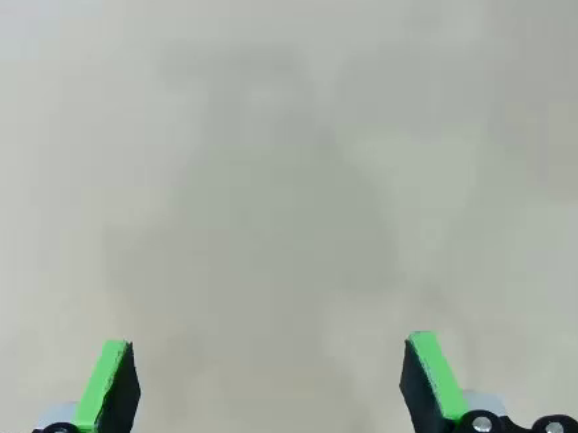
Input: Given 5 inches, is the spot at pixel <455, 28> nearer the camera than that? True or false?
Output: False
Input: From the camera, how far is the spot at pixel <516, 343>?
Output: About 9.4 inches
Input: Please report the distance between the lens and the spot at pixel <186, 254>.
Output: About 10.2 inches
Input: Tell me the distance from the viewpoint to the spot at pixel <287, 9>.
Output: About 10.6 inches
Input: i need the depth for the spot at pixel <162, 431>
Output: About 9.7 inches
Input: The spot at pixel <174, 313> — depth?
Output: About 10.0 inches
